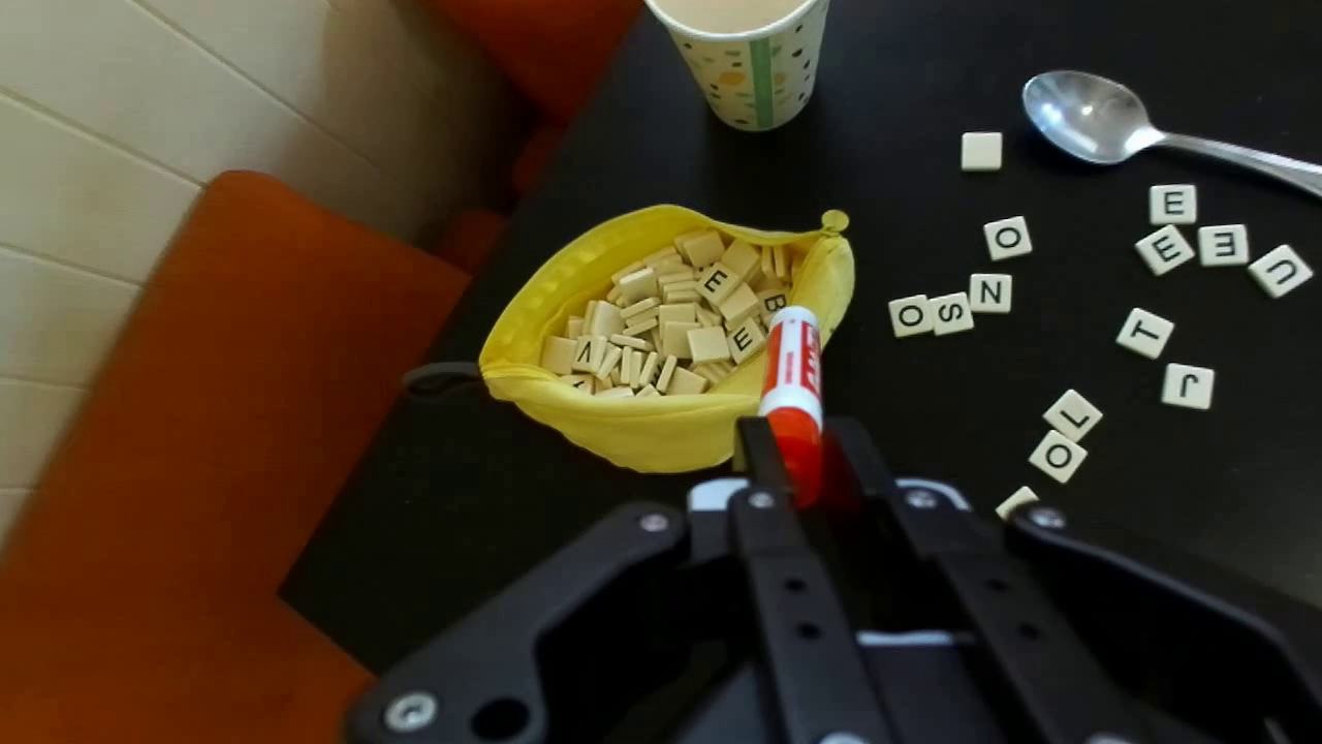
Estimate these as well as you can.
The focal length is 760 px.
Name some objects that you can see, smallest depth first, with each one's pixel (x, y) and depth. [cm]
patterned paper cup: [759, 80]; 35.4 cm
white letter tile: [1280, 271]; 35.4 cm
white letter tile: [1185, 385]; 35.5 cm
yellow pouch: [691, 432]; 35.9 cm
white letter tile: [1219, 245]; 36.1 cm
white letter tile: [1144, 333]; 36.2 cm
white letter tile: [1057, 456]; 36.3 cm
white letter tile: [1072, 414]; 36.5 cm
white letter tile: [1164, 249]; 36.6 cm
white letter tile: [1169, 205]; 36.8 cm
metal spoon: [1092, 118]; 36.9 cm
white letter tile: [988, 292]; 38.0 cm
white letter tile: [1009, 238]; 38.1 cm
white letter tile: [951, 313]; 38.2 cm
white letter tile: [911, 315]; 38.6 cm
white letter tile: [980, 151]; 39.0 cm
orange chair: [264, 351]; 55.3 cm

